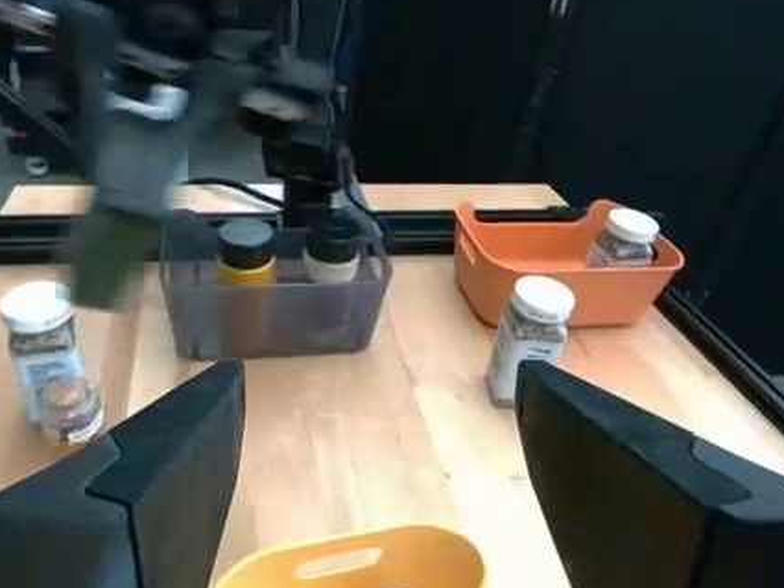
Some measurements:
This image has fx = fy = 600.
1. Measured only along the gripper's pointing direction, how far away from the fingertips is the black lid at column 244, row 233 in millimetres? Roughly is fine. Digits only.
372
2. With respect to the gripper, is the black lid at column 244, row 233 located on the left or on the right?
left
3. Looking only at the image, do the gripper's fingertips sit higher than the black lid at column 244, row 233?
no
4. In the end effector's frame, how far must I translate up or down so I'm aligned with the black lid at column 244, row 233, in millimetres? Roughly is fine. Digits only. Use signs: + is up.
-80
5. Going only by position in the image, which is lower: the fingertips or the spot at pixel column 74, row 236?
the fingertips
